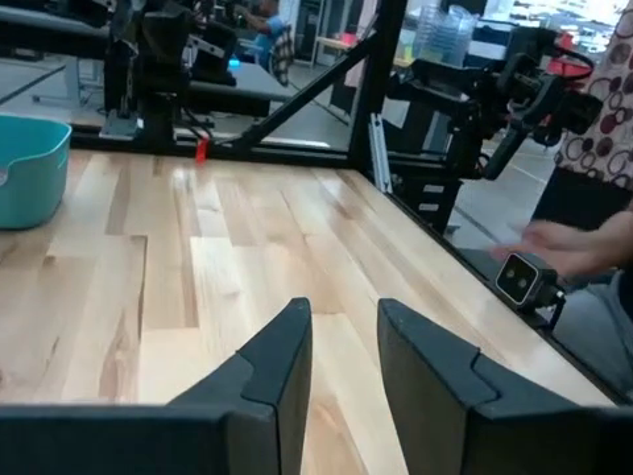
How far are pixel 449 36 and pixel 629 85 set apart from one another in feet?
2.95

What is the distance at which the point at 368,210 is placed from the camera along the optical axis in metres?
0.64

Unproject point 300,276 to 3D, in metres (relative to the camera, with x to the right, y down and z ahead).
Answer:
(-0.017, 0.040, 0.435)

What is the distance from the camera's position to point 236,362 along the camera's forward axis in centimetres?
7.1

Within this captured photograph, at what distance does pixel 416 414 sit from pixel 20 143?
555mm

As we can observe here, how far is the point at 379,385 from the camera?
0.32 m

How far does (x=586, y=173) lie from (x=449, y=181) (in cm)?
187.3

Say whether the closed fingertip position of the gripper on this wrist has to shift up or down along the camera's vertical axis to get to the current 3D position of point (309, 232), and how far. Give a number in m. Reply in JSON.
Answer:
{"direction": "up", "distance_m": 0.026}

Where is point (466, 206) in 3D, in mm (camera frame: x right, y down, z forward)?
(1205, -250, 3471)

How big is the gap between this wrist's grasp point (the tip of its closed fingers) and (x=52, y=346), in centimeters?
27.1

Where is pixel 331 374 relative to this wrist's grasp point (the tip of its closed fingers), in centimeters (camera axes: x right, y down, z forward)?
(0.4, 8.2, 21.0)

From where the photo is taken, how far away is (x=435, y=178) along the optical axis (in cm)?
85.8

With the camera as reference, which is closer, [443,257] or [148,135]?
[443,257]

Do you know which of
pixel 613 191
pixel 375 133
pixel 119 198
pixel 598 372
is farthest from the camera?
pixel 613 191

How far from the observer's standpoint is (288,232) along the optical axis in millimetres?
518

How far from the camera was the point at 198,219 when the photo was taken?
50.7 cm

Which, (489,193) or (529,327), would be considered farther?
(489,193)

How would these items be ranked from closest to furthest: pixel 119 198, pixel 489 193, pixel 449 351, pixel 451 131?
pixel 449 351
pixel 119 198
pixel 451 131
pixel 489 193

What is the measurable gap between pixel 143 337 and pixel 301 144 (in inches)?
22.68

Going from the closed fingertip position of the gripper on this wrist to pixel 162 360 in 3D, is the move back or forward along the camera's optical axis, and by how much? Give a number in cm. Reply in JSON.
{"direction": "forward", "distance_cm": 18.9}

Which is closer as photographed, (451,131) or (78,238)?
(78,238)

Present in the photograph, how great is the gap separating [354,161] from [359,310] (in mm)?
454

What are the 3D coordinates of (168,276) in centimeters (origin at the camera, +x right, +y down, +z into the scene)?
(-13.8, 3.6, 39.2)

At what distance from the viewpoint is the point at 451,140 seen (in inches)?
35.08

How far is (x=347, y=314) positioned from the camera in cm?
39.1

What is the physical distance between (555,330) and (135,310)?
0.45m

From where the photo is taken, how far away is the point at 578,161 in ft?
7.43
